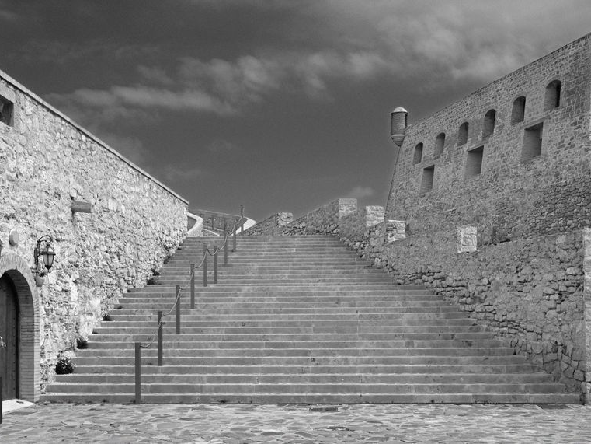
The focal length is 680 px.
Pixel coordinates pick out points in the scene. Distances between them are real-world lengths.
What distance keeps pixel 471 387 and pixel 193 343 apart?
4.50m

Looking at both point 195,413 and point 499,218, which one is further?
point 499,218

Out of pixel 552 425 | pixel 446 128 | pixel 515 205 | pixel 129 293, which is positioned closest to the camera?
pixel 552 425

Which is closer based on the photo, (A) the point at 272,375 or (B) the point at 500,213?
(A) the point at 272,375

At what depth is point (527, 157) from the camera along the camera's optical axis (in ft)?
79.0

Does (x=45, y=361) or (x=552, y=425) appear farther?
(x=45, y=361)

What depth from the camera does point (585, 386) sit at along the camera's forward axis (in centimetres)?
940

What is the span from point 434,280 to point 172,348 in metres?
5.34

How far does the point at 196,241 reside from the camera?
58.4 feet

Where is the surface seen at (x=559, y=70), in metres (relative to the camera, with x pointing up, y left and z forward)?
(5.10, -8.90, 23.02)

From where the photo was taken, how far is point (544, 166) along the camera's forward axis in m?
22.8

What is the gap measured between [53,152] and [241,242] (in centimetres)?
732

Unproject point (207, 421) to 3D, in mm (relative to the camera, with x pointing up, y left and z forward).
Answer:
(-2404, 1061, 8248)

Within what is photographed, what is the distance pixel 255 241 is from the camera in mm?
17389

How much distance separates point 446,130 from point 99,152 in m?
20.4

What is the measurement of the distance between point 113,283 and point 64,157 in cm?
288

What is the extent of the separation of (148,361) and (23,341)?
1951 mm

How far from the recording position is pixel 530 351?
34.5ft

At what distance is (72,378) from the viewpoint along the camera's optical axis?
10.3m

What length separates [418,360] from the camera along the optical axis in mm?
10613

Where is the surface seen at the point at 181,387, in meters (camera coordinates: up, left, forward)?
(-2.42, 1.67, 9.98)

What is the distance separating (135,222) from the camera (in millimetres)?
14096

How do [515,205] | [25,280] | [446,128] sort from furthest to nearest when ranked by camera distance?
1. [446,128]
2. [515,205]
3. [25,280]
